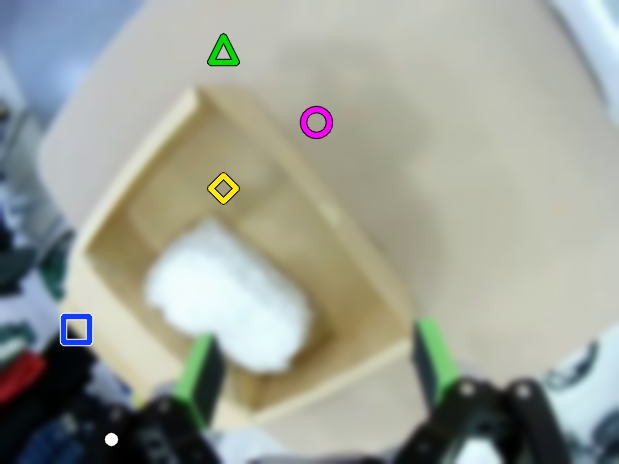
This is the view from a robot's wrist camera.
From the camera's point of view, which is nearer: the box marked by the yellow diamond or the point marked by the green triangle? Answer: the point marked by the green triangle
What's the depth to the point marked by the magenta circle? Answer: 28.4 centimetres
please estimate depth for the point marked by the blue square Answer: 37.5 centimetres
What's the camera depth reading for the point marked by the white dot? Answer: 7.5 centimetres
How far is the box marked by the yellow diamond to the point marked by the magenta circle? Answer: 10.4 centimetres
